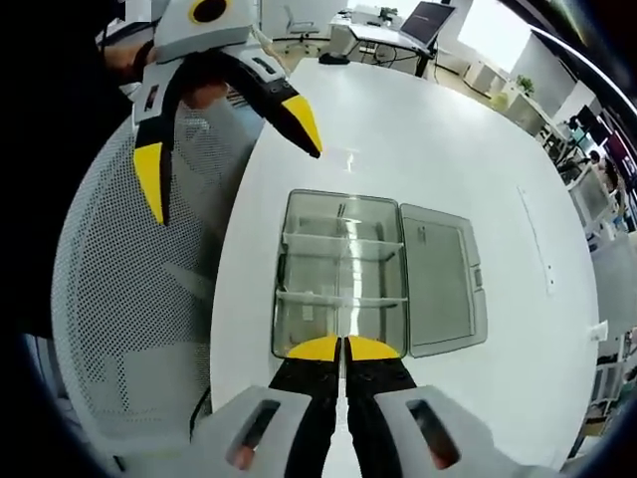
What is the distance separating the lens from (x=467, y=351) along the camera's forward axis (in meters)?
0.205

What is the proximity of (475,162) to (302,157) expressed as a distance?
0.361 meters

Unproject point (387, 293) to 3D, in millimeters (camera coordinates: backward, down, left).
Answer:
(-219, 57, -57)

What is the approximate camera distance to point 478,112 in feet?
1.683

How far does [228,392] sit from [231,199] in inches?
9.87

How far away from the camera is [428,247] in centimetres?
22.5

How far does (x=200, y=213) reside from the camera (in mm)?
224

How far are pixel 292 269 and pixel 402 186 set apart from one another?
0.643ft

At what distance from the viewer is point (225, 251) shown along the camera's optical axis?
221 mm

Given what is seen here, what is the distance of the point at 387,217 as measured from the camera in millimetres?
237

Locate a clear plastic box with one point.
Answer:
[299,268]

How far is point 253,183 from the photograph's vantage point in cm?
26.2

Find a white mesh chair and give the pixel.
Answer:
[129, 299]

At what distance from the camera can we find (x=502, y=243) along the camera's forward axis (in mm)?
280

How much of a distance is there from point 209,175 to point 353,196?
19.2 cm

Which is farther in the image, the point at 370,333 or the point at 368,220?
the point at 368,220

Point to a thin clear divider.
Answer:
(342, 264)

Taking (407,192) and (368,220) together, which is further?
(407,192)

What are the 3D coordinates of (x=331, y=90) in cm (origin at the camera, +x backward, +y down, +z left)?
(-39.5, -35.1, 0.8)

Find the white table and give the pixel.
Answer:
(438,129)

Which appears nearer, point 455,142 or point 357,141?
point 357,141
